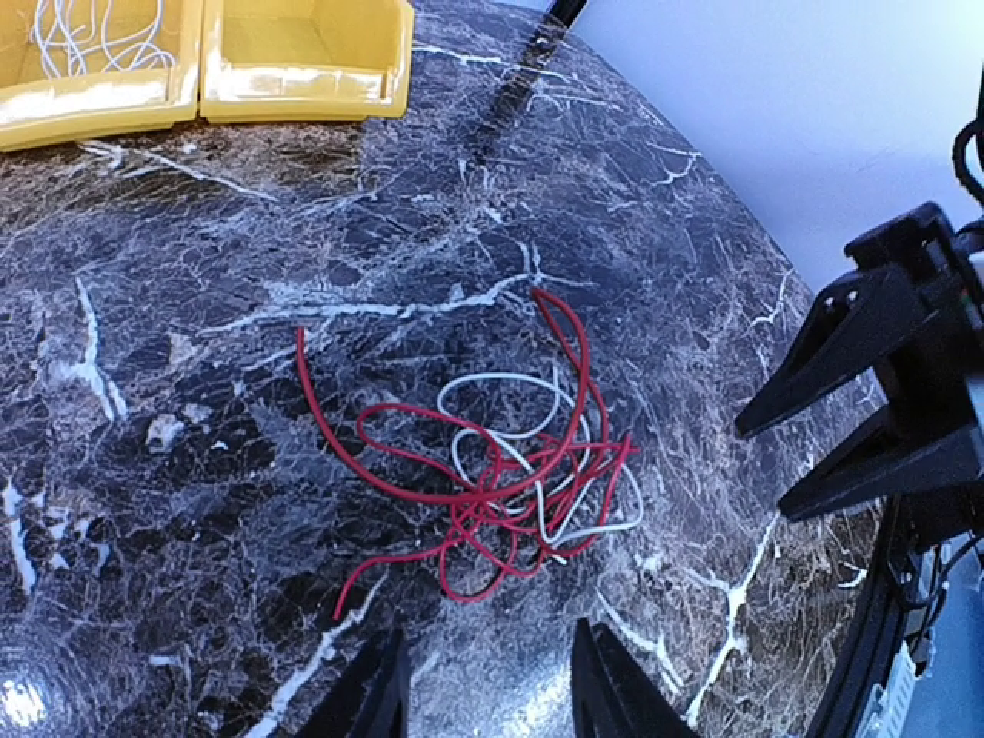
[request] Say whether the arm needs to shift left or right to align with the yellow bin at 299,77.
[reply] left
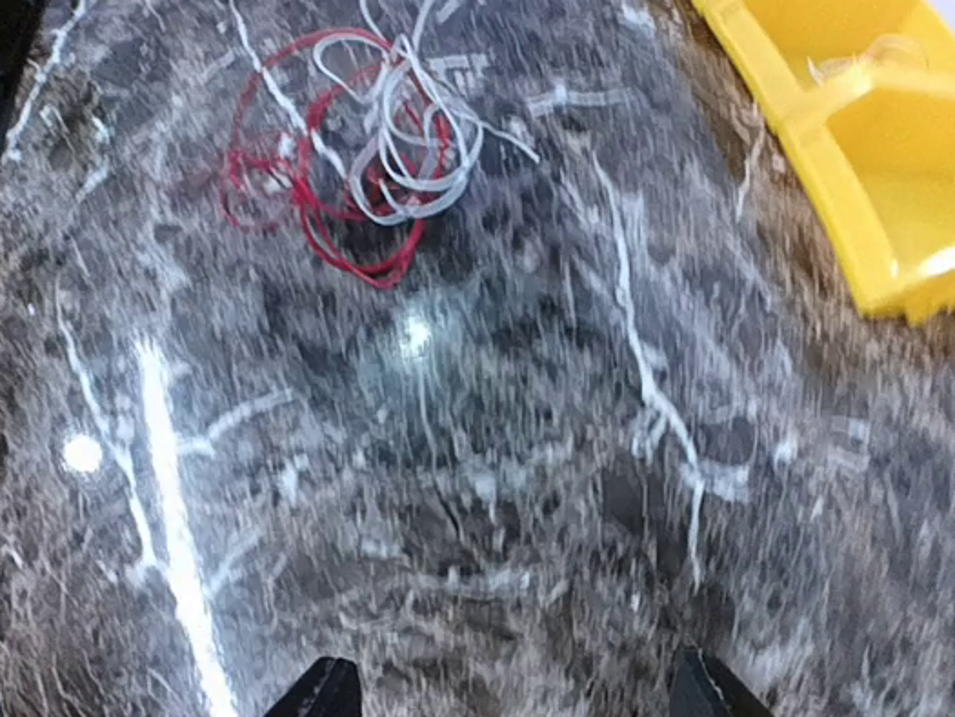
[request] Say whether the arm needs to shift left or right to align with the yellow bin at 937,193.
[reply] right
